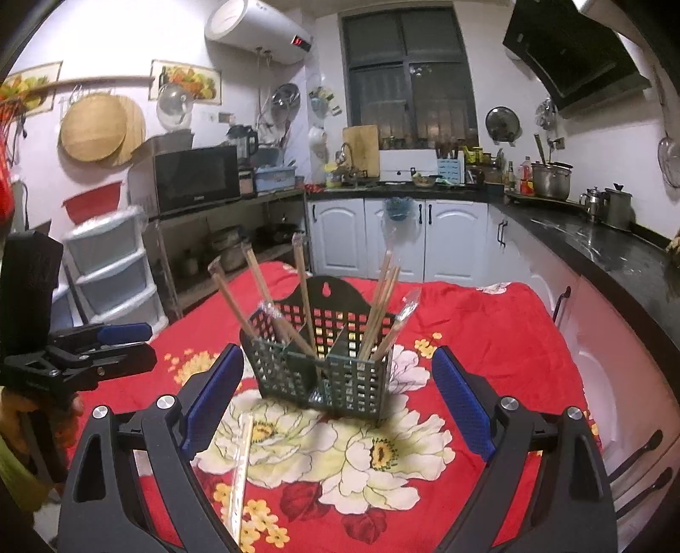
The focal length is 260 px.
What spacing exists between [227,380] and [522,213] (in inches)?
37.54

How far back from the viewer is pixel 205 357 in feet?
1.353

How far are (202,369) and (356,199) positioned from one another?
1.537 metres

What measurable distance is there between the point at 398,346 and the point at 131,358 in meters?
0.377

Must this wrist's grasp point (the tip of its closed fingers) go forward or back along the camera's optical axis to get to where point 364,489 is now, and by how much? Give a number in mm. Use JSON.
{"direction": "forward", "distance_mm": 70}

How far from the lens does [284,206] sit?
6.239 ft

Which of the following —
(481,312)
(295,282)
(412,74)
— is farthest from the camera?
(412,74)

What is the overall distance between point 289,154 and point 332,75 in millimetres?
916

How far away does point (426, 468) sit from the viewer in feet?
0.685

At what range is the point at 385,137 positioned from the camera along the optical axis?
2.031 meters

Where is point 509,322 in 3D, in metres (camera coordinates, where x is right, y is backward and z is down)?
(0.329, -0.417, 0.083)

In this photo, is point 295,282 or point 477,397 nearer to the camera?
point 477,397

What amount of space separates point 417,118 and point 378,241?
121.9 cm

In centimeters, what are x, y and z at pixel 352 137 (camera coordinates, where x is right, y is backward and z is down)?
(12.5, -203.6, -123.5)

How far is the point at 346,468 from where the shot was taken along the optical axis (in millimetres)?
225

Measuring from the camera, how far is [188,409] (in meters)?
0.069

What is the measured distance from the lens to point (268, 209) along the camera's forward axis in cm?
197.5

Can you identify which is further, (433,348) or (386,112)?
(386,112)

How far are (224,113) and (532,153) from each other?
2327 mm

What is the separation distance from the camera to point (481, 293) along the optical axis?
53.8cm

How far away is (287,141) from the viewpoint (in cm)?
196.6

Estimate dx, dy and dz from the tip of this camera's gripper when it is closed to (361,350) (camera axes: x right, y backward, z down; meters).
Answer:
(0.027, -0.175, 0.049)

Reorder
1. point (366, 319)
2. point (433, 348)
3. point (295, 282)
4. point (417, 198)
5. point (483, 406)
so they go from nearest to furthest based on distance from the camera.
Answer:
1. point (483, 406)
2. point (366, 319)
3. point (433, 348)
4. point (295, 282)
5. point (417, 198)

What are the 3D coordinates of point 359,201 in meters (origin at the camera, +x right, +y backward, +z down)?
(0.148, -1.708, -0.521)

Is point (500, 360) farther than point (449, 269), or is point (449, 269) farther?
point (449, 269)

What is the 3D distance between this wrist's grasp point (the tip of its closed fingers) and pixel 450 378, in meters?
0.057

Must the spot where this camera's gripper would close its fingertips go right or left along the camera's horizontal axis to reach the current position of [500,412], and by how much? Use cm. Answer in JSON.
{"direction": "right", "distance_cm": 5.1}
